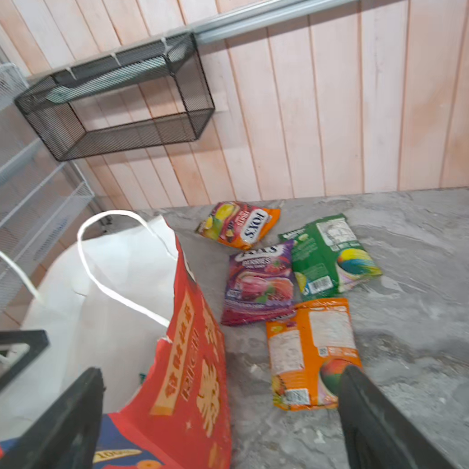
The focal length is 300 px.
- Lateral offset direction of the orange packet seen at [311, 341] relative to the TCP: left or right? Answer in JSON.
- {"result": "right"}
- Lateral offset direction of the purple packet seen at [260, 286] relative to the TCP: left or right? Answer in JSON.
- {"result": "right"}
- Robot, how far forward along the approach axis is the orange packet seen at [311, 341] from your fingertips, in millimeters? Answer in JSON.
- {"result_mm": 248}
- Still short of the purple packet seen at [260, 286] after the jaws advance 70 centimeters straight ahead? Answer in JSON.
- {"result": false}
